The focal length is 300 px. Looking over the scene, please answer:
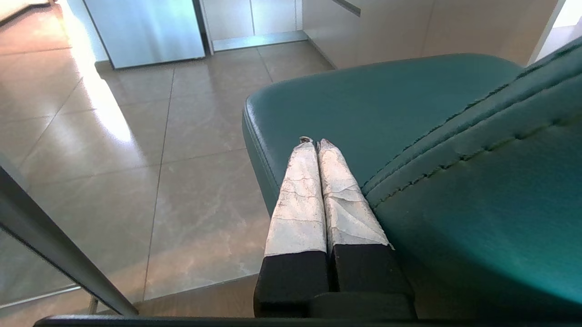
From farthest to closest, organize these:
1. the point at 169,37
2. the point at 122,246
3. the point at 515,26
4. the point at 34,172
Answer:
1. the point at 169,37
2. the point at 34,172
3. the point at 122,246
4. the point at 515,26

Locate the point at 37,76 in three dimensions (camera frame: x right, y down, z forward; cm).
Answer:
(-176.3, -62.5, 197.7)

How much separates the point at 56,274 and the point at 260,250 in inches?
24.26

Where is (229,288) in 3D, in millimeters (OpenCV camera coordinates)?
(-184, 342, 829)

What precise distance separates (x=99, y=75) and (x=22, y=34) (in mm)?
1583

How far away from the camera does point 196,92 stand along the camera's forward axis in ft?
5.63

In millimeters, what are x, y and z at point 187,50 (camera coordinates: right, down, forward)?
(-739, -801, 2004)

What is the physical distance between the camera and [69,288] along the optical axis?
822 millimetres

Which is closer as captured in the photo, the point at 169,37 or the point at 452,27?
the point at 452,27

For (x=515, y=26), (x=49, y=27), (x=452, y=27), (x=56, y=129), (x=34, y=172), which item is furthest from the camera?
(x=49, y=27)

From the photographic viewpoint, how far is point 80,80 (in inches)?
74.91

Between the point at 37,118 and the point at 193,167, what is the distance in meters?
1.06

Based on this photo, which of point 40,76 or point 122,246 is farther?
point 40,76

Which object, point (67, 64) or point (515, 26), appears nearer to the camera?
point (515, 26)

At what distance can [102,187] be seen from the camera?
45.15 inches

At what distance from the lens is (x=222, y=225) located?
1.00m

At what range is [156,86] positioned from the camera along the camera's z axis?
1.80m

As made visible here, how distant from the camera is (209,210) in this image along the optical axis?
3.423ft

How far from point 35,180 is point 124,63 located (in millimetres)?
1075

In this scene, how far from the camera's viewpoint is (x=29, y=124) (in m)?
1.52

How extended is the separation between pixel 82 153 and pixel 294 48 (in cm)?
151.3

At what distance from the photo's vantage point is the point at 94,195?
3.670 feet

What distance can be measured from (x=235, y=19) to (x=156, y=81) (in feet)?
2.28
